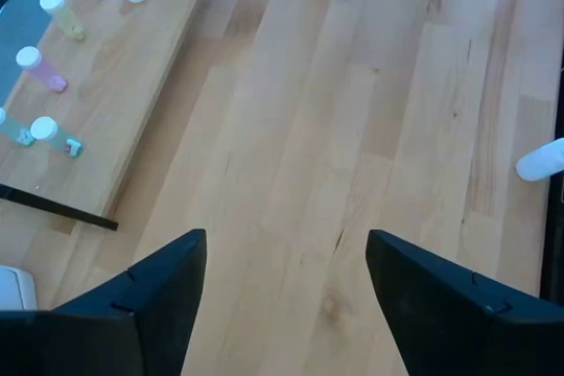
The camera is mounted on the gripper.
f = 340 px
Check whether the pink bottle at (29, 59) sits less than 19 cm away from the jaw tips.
No

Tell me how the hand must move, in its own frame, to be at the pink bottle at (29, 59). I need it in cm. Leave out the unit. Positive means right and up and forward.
-27.6, +6.7, +32.5

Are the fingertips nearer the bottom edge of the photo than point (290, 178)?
Yes

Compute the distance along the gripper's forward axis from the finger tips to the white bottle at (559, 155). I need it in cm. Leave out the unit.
26.4

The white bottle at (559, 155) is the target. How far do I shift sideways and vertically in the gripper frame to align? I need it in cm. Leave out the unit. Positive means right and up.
+32.4, -3.3

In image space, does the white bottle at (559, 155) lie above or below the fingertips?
Above

